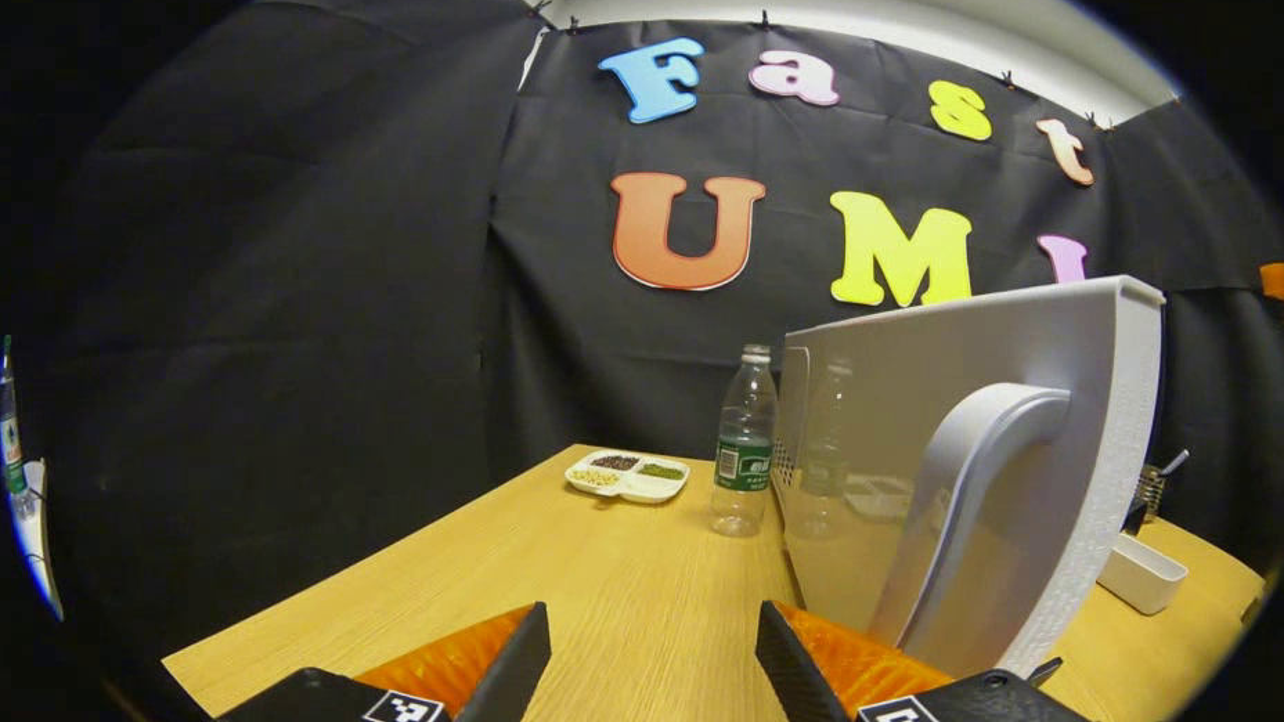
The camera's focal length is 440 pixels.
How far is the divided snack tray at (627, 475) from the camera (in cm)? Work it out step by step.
Physical span ≈ 15.1 cm
Edges: (572, 466), (684, 487)
Apparent span = √((684 − 572)² + (487 − 466)²) = 114 px
Distance from the camera = focal length × physical span / apparent span = 440 × 15.1 / 114 = 58.3 cm
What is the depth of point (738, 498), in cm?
43.7
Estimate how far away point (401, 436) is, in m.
0.640
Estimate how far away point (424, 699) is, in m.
0.065
